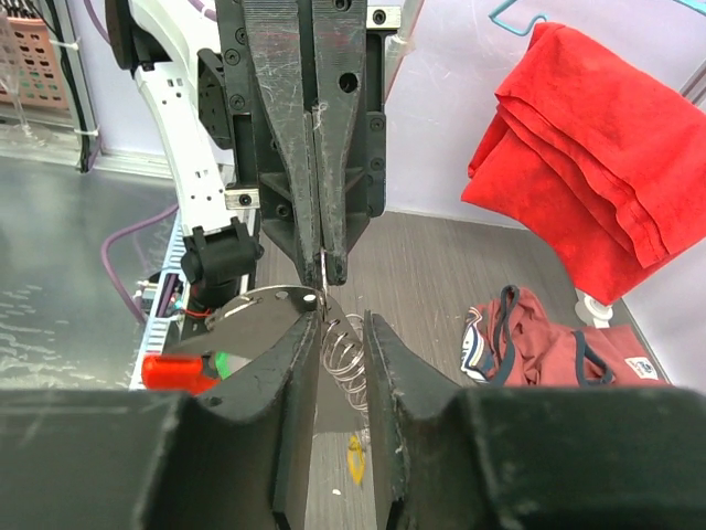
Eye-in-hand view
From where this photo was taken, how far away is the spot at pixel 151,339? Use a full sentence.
From the lens, the spot at pixel 151,339 is about 57.0 centimeters away.
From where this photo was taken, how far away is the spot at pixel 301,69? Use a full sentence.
From the lens, the spot at pixel 301,69 is about 16.7 centimeters away.
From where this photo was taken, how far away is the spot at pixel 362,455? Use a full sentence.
From the lens, the spot at pixel 362,455 is about 52.0 centimeters away.
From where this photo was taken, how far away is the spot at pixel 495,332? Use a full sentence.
From the lens, the spot at pixel 495,332 is about 67.0 centimeters away.
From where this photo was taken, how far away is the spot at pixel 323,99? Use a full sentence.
From the lens, the spot at pixel 323,99 is about 16.5 centimeters away.
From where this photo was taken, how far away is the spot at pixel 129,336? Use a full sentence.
From the lens, the spot at pixel 129,336 is about 56.5 centimeters away.
